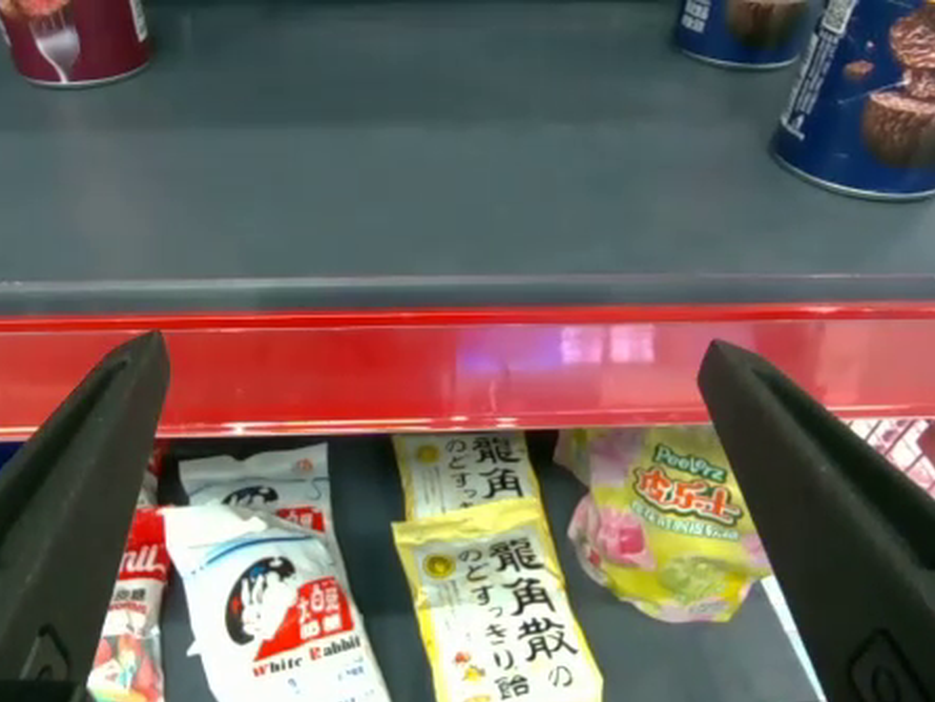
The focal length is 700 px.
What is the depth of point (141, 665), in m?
0.46
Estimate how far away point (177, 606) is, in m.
0.50
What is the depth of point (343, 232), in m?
0.21
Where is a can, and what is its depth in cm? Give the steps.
Location: (78, 40)
Opposite edges: (7, 44), (148, 44)
Size in pixels = 148 − 7 = 141 px
Physical size ≈ 5.7 cm
Depth = focal length × physical size ÷ size in pixels = 700 × 5.7 ÷ 141 = 28.3 cm
